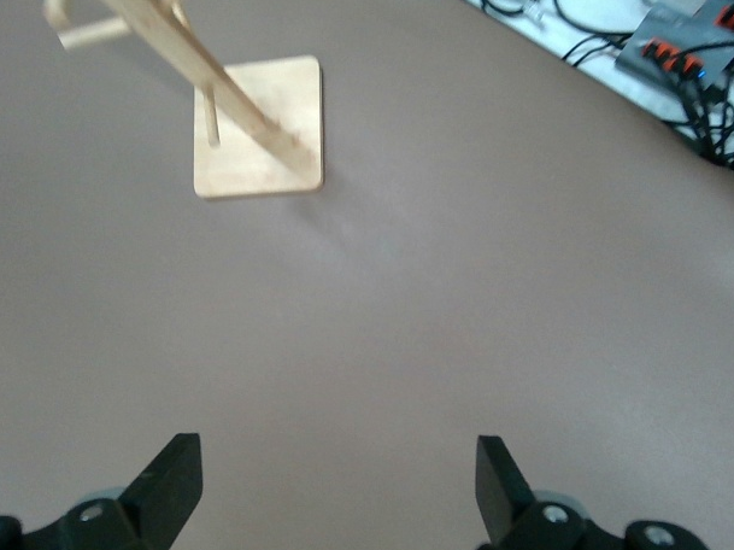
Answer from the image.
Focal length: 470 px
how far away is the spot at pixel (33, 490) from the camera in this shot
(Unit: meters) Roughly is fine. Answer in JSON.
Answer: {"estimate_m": 0.58}
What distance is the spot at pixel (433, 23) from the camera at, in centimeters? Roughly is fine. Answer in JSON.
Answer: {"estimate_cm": 55}
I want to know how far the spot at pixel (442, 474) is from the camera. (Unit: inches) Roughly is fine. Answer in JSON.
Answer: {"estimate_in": 20}
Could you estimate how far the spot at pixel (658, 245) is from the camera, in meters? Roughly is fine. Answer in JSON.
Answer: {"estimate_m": 0.49}
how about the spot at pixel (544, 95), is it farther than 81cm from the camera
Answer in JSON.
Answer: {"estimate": false}
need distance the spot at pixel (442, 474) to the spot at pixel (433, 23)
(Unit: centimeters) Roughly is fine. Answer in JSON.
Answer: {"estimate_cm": 52}
